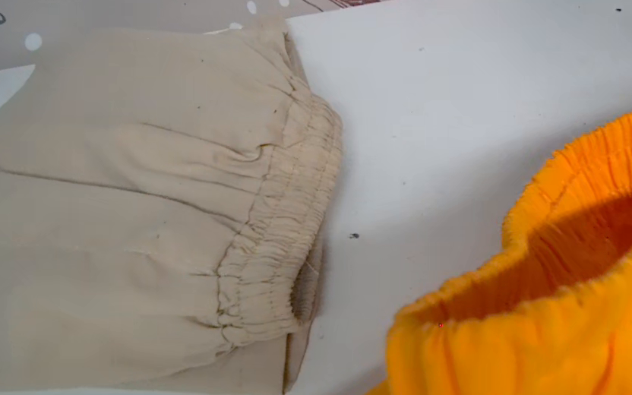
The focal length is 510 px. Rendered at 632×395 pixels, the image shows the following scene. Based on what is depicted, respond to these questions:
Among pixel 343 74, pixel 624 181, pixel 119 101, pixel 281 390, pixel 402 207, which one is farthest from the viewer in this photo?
pixel 343 74

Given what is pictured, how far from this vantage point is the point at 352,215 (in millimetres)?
347

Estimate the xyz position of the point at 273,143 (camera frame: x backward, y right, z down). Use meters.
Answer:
(-0.332, -0.022, -0.031)

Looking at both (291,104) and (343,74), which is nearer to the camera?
(291,104)

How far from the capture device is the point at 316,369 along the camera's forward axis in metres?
0.289

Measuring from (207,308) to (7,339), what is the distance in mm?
95

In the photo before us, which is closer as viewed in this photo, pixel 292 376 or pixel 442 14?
pixel 292 376

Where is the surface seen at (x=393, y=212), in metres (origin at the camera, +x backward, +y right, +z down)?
(-0.339, 0.054, 0.009)

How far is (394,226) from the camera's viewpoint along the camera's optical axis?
33.1cm

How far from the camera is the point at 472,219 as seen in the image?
0.317 m

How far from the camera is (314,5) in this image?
0.525 metres

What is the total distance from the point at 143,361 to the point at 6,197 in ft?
0.388

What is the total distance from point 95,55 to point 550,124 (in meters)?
0.337

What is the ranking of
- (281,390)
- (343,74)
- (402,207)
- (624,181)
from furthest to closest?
(343,74)
(402,207)
(281,390)
(624,181)

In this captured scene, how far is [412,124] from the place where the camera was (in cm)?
38.3

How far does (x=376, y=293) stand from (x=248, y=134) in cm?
11.9

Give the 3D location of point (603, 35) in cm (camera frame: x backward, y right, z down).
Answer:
(-38.8, 24.0, -12.9)

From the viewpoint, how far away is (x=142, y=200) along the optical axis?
1.044 ft

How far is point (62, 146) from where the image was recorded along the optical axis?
14.00 inches

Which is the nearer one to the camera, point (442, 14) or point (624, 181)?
point (624, 181)

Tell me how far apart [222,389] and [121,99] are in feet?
0.627

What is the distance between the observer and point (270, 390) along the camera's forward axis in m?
0.283

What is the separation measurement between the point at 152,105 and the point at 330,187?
0.123 meters
